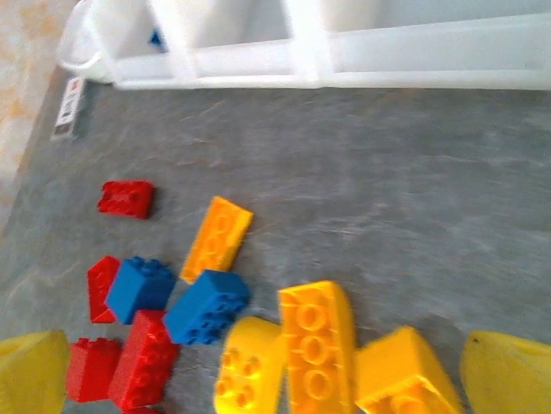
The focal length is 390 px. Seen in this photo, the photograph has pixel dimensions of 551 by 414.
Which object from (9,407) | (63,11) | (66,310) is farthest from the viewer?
(63,11)

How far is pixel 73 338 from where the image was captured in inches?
14.56

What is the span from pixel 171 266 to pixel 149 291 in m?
0.031

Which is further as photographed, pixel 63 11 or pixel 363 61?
pixel 63 11

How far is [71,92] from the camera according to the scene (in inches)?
19.33

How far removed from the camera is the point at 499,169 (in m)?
0.184

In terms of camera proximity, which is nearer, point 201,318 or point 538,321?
point 538,321

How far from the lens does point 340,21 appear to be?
21.2 cm

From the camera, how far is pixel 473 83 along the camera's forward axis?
0.171m

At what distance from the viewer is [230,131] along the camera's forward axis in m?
0.304

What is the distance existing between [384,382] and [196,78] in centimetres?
23.4

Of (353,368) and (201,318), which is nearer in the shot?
(353,368)

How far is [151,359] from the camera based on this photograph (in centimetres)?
26.4

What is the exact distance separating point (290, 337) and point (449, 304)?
3.14 inches

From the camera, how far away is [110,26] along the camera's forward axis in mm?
352

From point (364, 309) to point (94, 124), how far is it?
15.35 inches

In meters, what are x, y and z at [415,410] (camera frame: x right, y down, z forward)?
(0.059, 0.086, 0.167)

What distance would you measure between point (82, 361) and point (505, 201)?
0.305m

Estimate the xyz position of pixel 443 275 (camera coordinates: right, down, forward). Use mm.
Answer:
(80, 33, 188)

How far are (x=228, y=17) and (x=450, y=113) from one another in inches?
7.51

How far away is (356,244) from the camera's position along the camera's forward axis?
21.8cm

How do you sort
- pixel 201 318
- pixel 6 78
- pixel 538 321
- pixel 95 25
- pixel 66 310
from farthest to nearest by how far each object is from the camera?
pixel 6 78
pixel 66 310
pixel 95 25
pixel 201 318
pixel 538 321

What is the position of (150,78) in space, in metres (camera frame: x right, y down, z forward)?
(-0.108, -0.110, 0.330)
